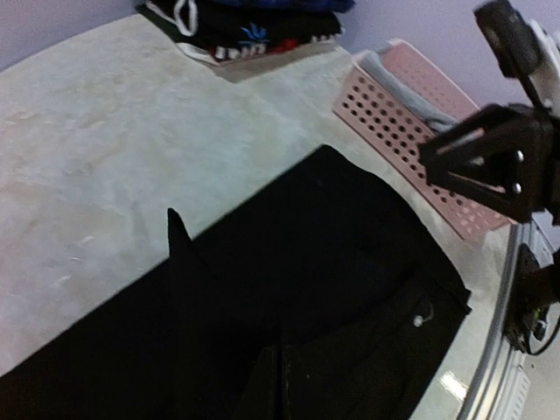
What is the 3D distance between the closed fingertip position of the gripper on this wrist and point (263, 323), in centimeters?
14.1

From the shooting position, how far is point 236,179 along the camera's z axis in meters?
0.29

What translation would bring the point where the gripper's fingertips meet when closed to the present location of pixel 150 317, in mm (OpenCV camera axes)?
(-97, 32, 108)

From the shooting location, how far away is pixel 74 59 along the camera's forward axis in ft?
0.97

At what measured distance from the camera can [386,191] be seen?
1.047 ft

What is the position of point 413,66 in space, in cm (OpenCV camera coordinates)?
(23.4, -24.0, 44.2)

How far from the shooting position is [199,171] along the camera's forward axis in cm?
28.1

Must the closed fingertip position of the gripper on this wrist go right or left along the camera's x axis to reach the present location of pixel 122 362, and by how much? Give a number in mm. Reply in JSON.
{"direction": "left", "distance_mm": 114}

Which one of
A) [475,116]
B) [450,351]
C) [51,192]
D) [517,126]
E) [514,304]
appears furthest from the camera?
[514,304]

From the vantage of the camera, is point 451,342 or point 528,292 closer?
point 451,342

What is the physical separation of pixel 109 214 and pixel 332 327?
8.52 inches

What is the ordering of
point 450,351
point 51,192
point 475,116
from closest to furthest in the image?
point 475,116, point 51,192, point 450,351

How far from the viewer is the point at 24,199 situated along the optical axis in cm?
20.6

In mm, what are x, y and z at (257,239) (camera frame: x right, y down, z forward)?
(-18, 30, 262)

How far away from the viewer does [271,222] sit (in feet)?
0.90

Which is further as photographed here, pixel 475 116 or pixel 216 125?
pixel 216 125

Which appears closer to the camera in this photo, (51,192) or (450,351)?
(51,192)

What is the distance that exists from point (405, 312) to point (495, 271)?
0.22 metres

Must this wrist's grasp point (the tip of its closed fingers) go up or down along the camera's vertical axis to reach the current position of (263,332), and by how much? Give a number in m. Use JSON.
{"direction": "down", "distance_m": 0.048}

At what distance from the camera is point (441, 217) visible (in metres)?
0.36

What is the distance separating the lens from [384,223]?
0.31m

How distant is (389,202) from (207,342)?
237 mm

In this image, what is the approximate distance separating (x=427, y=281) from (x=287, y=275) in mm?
163

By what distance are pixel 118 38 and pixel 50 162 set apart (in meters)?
0.22

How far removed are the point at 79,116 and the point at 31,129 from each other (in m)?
0.06

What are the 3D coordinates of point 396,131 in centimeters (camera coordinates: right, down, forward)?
(14.6, -9.1, 33.9)

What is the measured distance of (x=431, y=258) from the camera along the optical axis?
309mm
